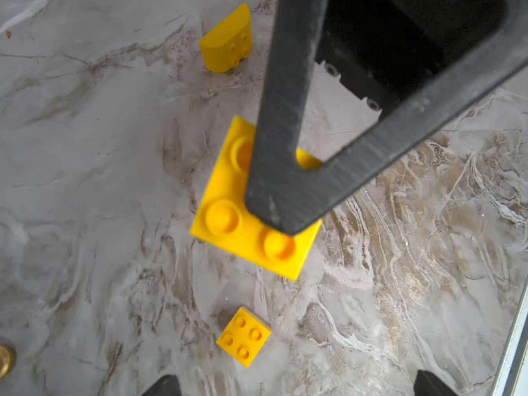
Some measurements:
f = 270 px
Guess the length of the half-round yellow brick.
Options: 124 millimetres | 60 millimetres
60 millimetres
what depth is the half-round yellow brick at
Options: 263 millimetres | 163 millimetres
263 millimetres
